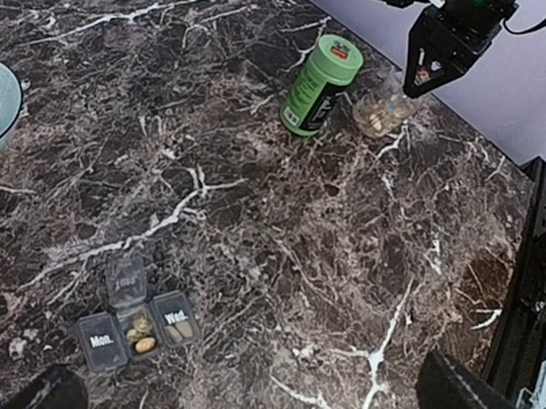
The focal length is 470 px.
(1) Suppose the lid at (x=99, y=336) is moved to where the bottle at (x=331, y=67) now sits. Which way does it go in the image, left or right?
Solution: right
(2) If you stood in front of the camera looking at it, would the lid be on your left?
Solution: no
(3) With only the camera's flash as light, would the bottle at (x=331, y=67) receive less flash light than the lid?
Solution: yes
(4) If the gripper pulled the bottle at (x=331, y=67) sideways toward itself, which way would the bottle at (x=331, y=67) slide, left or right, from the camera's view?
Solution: left
